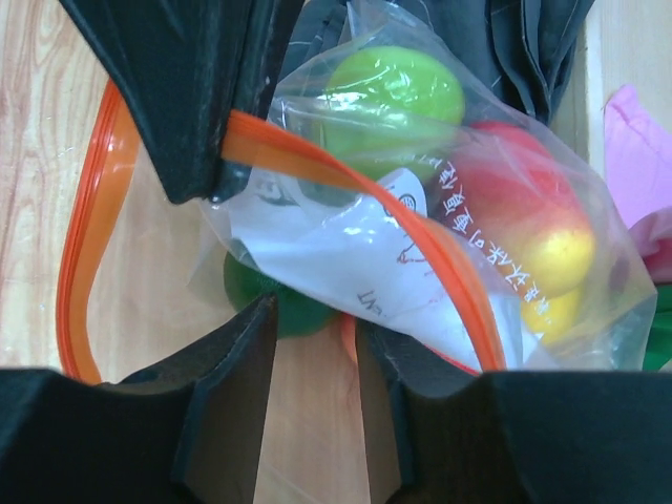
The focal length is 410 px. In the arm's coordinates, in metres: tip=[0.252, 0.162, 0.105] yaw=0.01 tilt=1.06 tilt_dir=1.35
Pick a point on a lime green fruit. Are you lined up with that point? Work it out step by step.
Lime green fruit: pixel (391, 88)
Where the gripper would land if lowered vertically: (315, 303)
Offset right in the picture ≈ 0.037 m
Offset up in the picture ≈ 0.095 m
Picture right, in the arm's axes = (cos(yaw), sin(yaw)) = (cos(0.01), sin(0.01)) = (1.000, 0.010)
Picture up, in the arm's axes = (-sin(yaw), cos(yaw)) = (-0.010, 1.000)
Move = offset right × picture right + offset up × picture up = 0.037 × (1.000, 0.010) + 0.095 × (-0.010, 1.000) = (0.036, 0.095) m
Target = tip + move = (0.252, 0.162) + (0.036, 0.095) = (0.288, 0.257) m
Distance to move = √(0.036² + 0.095²) = 0.102 m
Lined up (within 0.02 m)? 0.102 ≥ 0.02, so no
